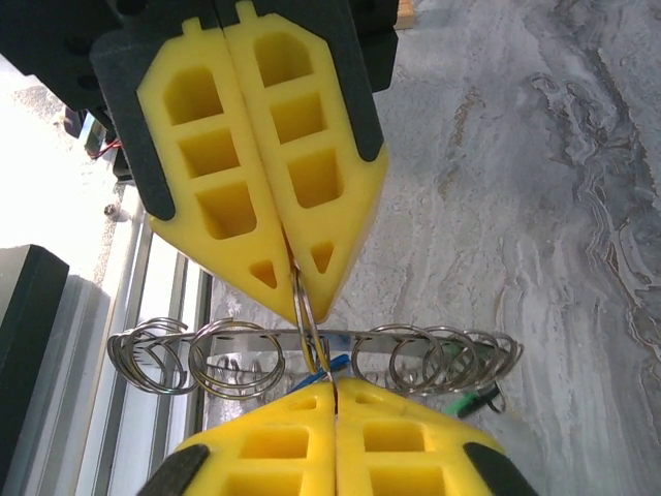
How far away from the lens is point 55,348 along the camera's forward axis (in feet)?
0.840

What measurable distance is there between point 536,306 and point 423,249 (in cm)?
7.6

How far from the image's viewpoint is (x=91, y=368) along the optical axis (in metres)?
0.248

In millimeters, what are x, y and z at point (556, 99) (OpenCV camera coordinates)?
(184, -122, 328)

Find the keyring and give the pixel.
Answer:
(238, 357)

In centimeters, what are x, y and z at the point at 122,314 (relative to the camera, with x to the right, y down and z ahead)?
(-13.9, 4.4, 26.6)

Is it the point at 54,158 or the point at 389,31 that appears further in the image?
the point at 54,158

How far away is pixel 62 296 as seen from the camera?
0.274 m

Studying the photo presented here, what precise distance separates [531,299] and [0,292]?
0.317 meters

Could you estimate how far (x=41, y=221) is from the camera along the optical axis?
1.026 ft

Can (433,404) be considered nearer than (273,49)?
No

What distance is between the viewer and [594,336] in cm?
23.0

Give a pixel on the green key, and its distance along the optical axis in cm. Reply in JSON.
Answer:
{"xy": [473, 403], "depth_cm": 21.8}

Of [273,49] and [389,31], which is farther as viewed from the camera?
[389,31]

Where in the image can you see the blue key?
(315,378)

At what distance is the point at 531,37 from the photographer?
370 millimetres

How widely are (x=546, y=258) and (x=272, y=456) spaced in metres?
0.240

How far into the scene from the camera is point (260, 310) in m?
0.258

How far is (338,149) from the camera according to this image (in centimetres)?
8.3

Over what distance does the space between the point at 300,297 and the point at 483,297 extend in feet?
0.638
